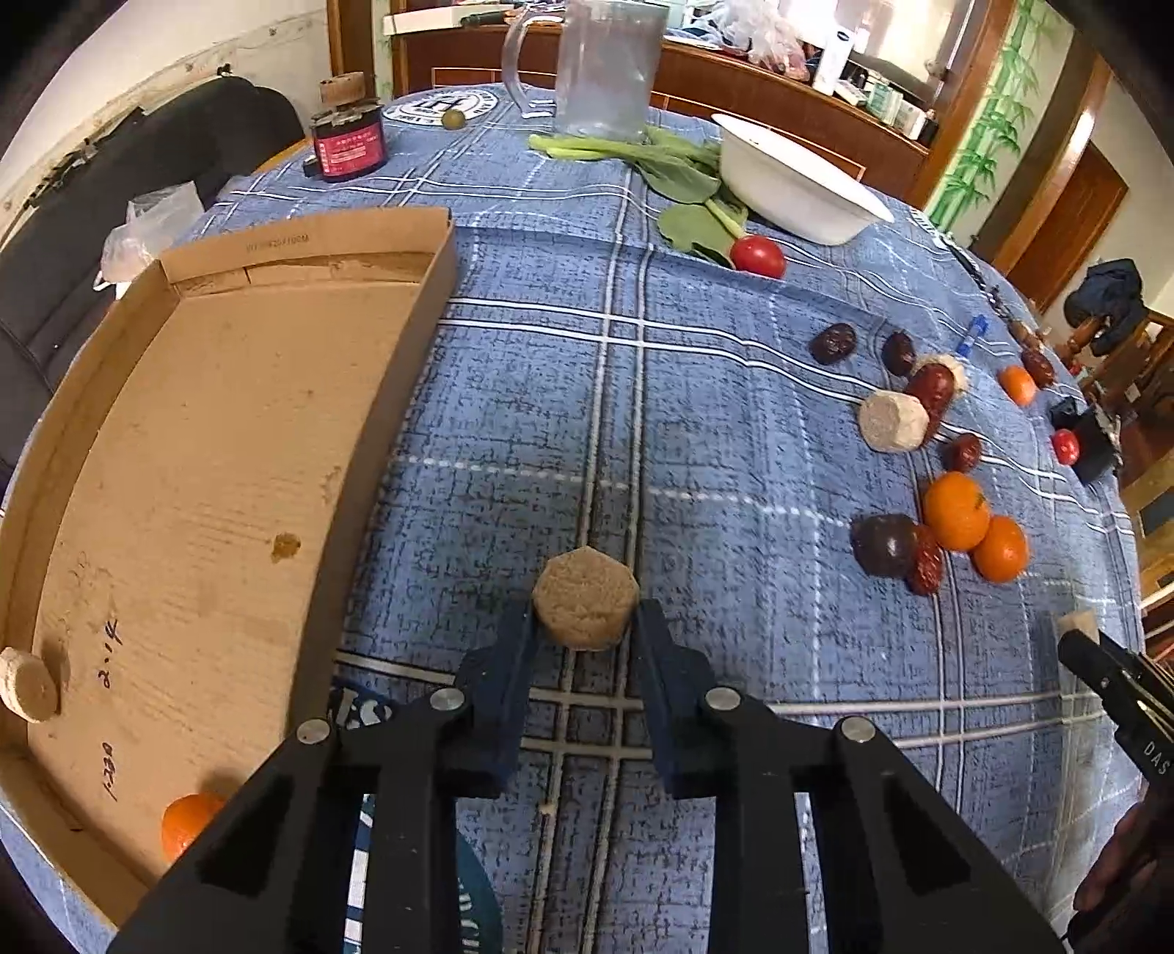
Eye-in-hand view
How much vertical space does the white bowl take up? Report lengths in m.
0.061 metres
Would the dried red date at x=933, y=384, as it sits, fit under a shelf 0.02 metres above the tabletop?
no
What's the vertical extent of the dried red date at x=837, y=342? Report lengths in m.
0.015 metres
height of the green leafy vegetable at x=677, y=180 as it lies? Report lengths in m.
0.019 metres
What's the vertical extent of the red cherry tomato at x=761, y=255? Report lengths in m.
0.023 metres
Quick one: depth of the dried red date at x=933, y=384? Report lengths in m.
0.155 metres
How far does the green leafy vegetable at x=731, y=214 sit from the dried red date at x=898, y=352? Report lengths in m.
0.144 metres
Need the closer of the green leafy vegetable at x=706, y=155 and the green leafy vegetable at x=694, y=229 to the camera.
the green leafy vegetable at x=694, y=229
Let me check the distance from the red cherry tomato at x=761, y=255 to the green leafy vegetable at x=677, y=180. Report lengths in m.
0.112 metres
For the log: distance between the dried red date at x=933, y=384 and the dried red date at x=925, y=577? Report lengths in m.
0.087 metres
